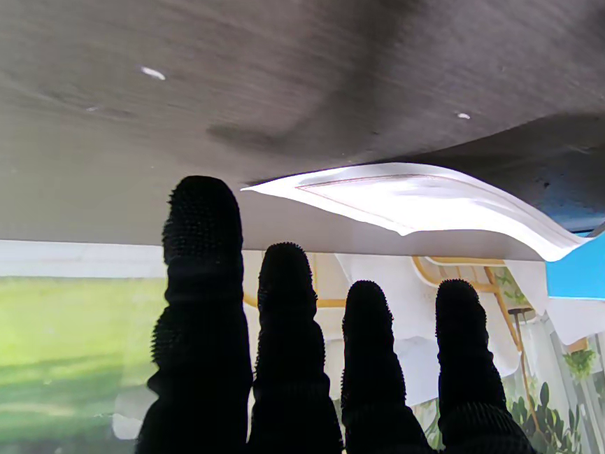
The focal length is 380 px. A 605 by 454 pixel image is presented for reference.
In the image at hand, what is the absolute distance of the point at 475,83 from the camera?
0.077 meters

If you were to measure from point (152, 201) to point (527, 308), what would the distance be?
76.7 cm

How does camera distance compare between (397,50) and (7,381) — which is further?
(7,381)

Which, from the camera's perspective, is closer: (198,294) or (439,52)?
(439,52)

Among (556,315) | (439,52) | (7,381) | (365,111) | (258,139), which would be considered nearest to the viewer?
(439,52)

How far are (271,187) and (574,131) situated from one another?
116mm

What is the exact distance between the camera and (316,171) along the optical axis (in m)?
0.145

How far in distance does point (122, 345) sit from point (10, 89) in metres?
0.368

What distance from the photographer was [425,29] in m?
0.062

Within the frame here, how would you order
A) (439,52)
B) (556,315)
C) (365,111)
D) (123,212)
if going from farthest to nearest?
(556,315), (123,212), (365,111), (439,52)

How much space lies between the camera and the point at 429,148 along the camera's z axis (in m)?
0.116

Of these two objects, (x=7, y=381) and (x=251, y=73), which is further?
(x=7, y=381)

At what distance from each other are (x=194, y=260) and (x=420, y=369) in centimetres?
52.9

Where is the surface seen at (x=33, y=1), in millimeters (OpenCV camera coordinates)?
(-40, -34, 63)

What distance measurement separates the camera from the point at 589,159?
0.121 m

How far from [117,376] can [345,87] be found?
407mm

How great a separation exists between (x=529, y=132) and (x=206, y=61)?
0.086m

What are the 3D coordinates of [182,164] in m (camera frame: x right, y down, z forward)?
(-0.041, -0.022, 0.143)

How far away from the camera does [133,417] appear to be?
0.394 metres

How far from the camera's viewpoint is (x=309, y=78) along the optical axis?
79 mm

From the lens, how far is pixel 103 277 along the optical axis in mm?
423

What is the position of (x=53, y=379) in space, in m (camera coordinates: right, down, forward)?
(-0.223, 0.138, 0.383)

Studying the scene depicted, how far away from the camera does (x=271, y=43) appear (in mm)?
69
